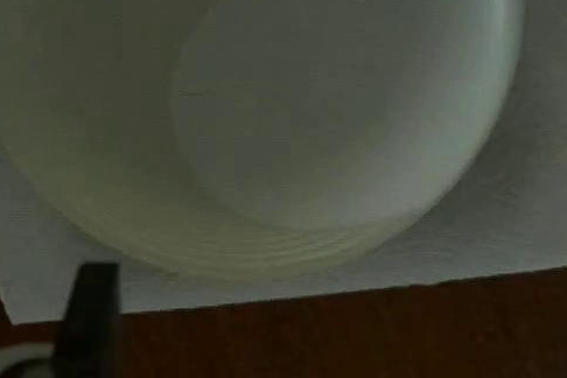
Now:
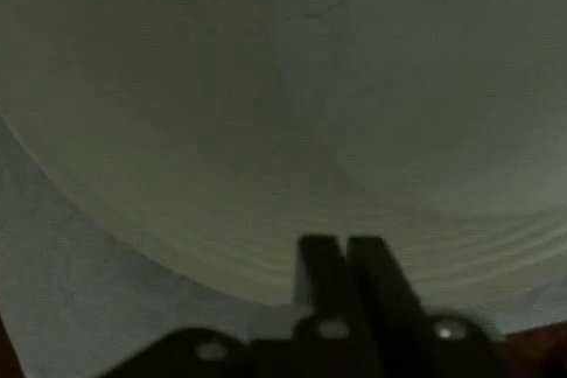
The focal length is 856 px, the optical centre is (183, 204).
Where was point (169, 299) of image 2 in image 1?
[92, 250]
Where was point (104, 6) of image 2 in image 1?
[68, 74]
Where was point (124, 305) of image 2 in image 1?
[63, 250]
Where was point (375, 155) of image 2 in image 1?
[225, 181]
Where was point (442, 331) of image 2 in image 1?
on the gripper
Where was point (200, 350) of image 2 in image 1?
on the gripper
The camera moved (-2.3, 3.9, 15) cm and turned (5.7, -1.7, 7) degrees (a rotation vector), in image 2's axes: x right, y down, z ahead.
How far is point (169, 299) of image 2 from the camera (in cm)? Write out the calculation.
Same point in image 1: (92, 250)
Lens distortion: small
Corrected for the turn = (92, 250) rotated by (-5.7, 1.7, -7) degrees = (128, 345)
Shift in y = 345 - 299 = 46 px
Pixels from centre = 345 - 204 = 141 px
Depth = (focal length · move down - pixels from centre · move ahead) / shift = (856 · 3.9 - 141 · 15) / 46 = (3338.4 - 2115) / 46 = 1223.4 / 46 = 26.6 cm
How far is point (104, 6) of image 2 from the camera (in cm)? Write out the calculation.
Same point in image 1: (68, 74)
Lens distortion: small
Corrected for the turn = (68, 74) rotated by (-5.7, 1.7, -7) degrees = (85, 173)
Shift in y = 173 - 6 = 167 px
Pixels from centre = 173 - 204 = -31 px
Depth = (focal length · move down - pixels from centre · move ahead) / shift = (856 · 3.9 - (-31) · 15) / 167 = (3338.4 - (-465)) / 167 = 3803.4 / 167 = 22.8 cm
